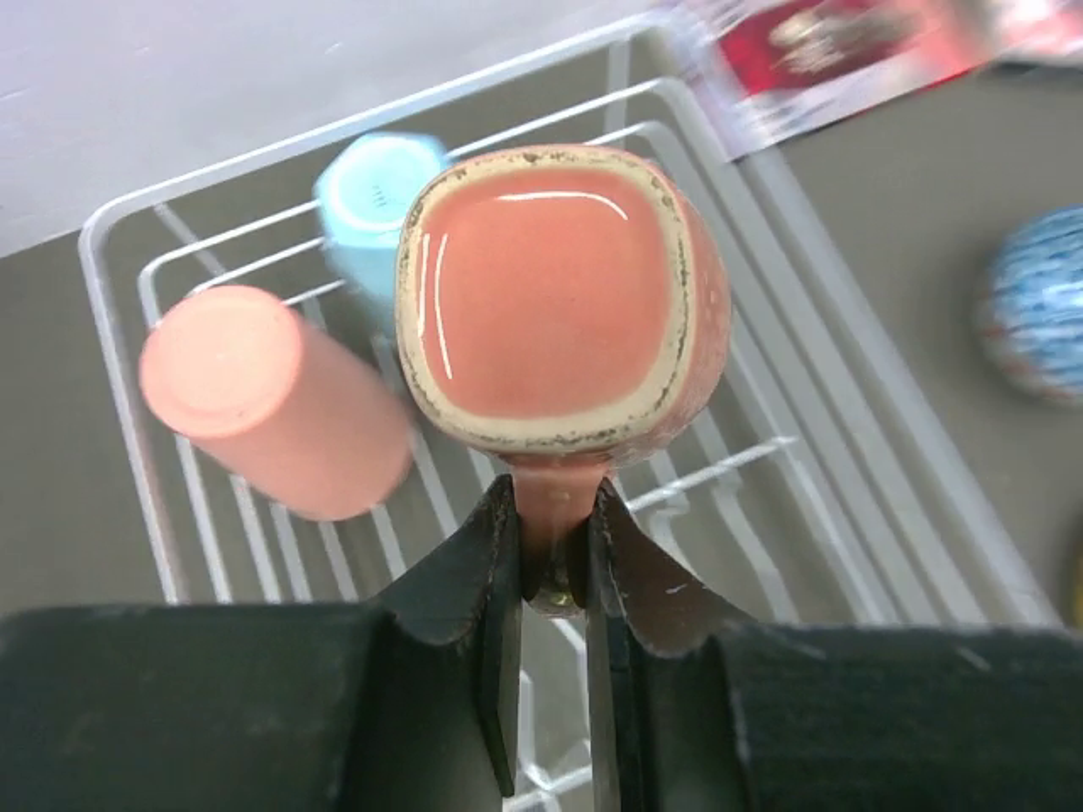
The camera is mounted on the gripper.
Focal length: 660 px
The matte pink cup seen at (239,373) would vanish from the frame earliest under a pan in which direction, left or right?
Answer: right
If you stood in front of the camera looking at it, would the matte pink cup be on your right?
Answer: yes
